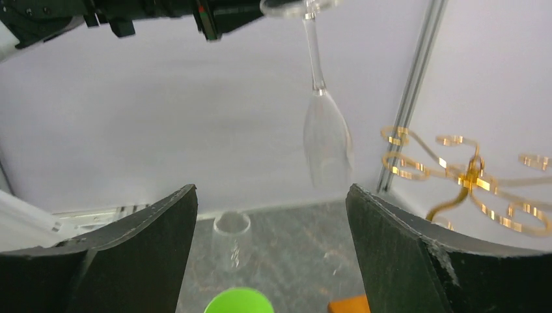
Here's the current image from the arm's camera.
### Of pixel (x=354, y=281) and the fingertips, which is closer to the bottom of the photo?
pixel (x=354, y=281)

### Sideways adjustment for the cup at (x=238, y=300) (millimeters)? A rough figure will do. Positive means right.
-44

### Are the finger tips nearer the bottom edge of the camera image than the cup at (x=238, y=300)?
no

